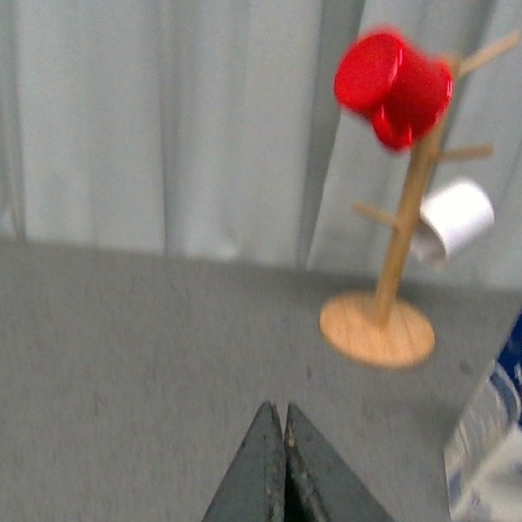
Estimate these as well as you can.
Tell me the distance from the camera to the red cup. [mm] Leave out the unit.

383

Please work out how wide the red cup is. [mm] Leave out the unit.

63

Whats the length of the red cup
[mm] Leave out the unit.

89

